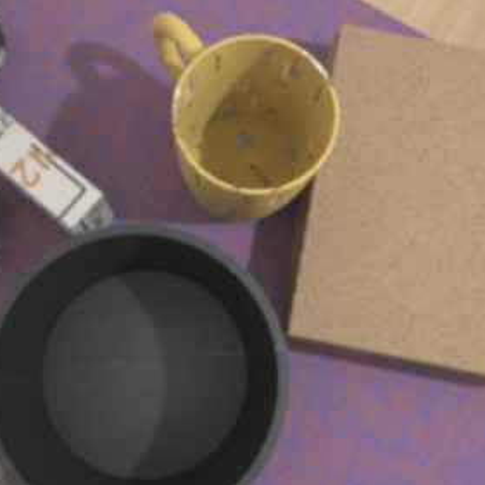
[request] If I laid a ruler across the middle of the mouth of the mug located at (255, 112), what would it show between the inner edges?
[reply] 6.7 centimetres
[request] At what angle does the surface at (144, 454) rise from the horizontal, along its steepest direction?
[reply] 0°
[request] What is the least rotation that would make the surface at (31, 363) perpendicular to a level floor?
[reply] 6°
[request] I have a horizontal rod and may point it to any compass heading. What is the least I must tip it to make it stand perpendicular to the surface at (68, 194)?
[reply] 90°
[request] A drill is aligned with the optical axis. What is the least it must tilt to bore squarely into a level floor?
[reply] 11°
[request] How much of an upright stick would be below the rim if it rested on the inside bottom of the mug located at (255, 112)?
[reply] 8.3 centimetres
